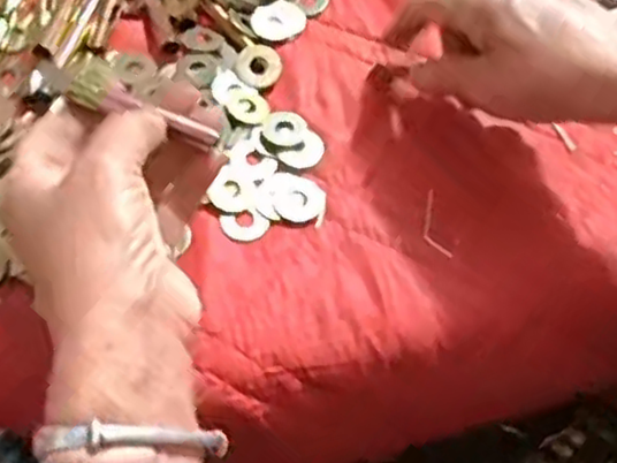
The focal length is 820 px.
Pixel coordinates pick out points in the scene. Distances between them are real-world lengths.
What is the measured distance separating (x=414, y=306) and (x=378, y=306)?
18 mm

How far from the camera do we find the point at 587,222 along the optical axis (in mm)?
426

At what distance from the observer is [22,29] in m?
0.473

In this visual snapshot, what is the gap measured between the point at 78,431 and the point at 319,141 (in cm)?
22.5

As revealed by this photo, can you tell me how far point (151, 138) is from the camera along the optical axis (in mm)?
328

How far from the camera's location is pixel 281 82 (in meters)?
0.455

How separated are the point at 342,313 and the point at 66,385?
0.156 m

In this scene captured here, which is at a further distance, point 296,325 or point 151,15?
point 151,15

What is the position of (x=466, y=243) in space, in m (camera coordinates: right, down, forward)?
(0.080, 0.006, 0.414)

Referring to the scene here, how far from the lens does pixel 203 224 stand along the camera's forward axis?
1.359 feet

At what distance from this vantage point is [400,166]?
1.434ft

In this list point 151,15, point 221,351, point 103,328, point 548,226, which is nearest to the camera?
point 103,328

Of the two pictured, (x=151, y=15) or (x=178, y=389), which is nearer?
(x=178, y=389)

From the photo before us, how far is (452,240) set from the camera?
416 millimetres

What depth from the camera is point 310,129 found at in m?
0.442

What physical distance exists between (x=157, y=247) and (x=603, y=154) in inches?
10.42

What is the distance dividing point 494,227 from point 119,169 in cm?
20.3

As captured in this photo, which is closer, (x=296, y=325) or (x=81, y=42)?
(x=296, y=325)

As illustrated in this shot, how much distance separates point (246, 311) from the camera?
1.276ft

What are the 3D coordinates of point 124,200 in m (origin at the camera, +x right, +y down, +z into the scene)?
(-0.066, -0.011, 0.296)

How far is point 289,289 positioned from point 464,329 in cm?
8.7

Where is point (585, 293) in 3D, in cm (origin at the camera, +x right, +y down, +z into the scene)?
(14.1, 3.1, 41.6)

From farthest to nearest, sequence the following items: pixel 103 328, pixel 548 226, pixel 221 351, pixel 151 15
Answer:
pixel 151 15 → pixel 548 226 → pixel 221 351 → pixel 103 328
